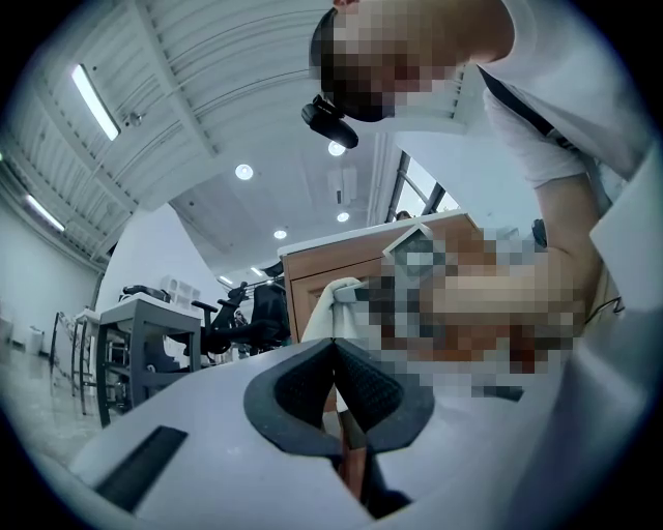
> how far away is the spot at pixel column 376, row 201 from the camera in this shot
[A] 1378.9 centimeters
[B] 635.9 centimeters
[B] 635.9 centimeters
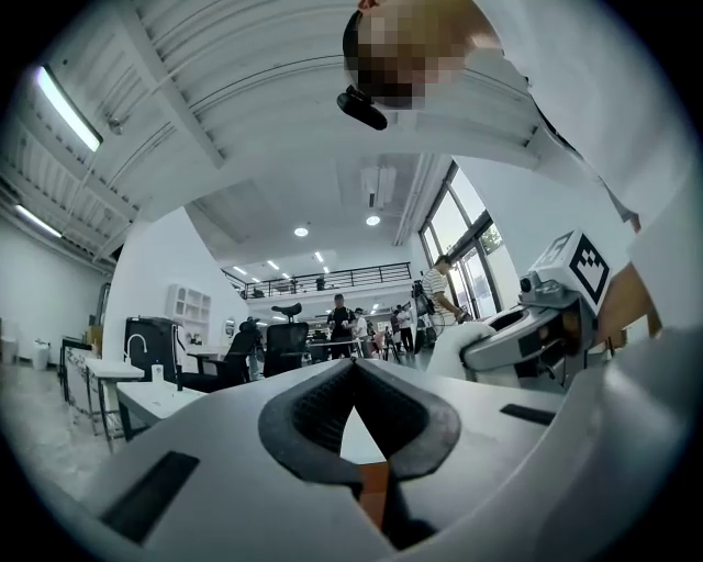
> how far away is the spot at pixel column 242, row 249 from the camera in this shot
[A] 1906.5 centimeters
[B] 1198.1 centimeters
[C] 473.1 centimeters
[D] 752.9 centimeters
[D] 752.9 centimeters
